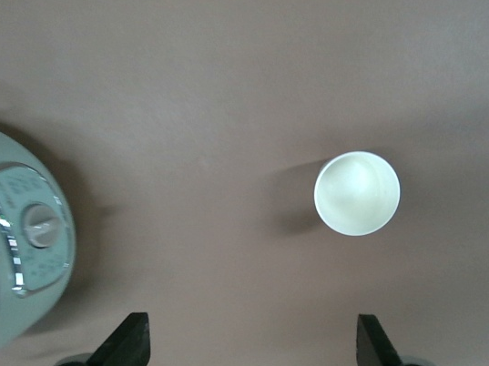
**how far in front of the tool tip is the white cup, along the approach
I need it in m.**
0.233

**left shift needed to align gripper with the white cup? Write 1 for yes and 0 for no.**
0

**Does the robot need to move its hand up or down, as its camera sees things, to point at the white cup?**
up

